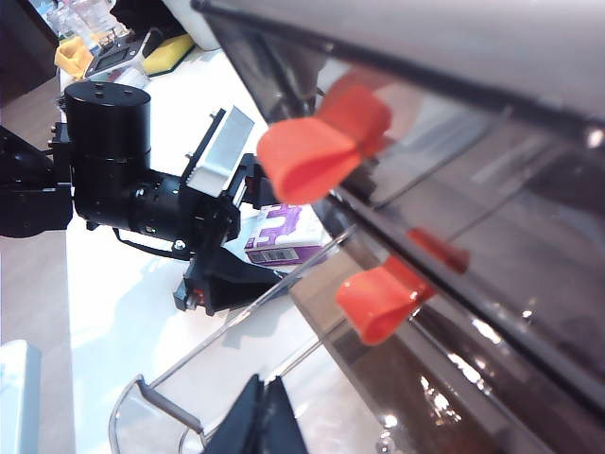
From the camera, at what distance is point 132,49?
927 millimetres

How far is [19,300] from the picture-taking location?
1.947 metres

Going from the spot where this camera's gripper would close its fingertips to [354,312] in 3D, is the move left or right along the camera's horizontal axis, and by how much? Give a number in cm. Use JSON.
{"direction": "right", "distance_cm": 2.1}

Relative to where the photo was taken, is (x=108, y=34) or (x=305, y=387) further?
(x=108, y=34)

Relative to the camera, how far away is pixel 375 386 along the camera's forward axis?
0.588 ft

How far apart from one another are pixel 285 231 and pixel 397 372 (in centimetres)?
20.0

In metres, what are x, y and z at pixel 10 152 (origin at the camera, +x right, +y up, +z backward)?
(-0.213, 0.052, -0.310)

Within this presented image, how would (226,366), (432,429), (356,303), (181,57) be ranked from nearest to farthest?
(356,303) < (432,429) < (226,366) < (181,57)

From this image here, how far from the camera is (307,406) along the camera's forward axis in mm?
282

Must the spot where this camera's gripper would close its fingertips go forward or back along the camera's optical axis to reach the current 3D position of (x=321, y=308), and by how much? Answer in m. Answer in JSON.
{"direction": "forward", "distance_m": 0.119}

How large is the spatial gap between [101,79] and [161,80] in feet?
0.454

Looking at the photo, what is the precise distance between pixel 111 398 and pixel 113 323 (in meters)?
0.082

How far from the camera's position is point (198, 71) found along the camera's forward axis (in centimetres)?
81.2

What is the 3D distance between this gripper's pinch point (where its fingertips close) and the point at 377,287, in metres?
0.037

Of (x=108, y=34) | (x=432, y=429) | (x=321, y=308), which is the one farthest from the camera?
(x=108, y=34)

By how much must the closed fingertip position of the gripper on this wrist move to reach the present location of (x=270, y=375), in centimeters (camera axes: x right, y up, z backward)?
(-1.8, -7.0, -21.3)

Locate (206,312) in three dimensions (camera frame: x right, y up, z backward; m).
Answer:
(-0.081, -0.069, -0.343)

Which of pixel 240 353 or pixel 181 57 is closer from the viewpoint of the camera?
pixel 240 353

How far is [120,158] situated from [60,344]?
1575 mm

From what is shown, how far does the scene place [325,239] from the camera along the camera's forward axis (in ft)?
1.148

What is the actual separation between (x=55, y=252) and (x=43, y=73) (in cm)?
245.7

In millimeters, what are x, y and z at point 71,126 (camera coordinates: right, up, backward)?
(-172, 72, -314)

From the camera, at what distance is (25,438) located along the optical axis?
377 mm

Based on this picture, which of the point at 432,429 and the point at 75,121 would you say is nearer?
the point at 432,429

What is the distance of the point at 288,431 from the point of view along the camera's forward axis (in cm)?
7.9

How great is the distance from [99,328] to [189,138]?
1.019 feet

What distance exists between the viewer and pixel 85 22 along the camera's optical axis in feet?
3.704
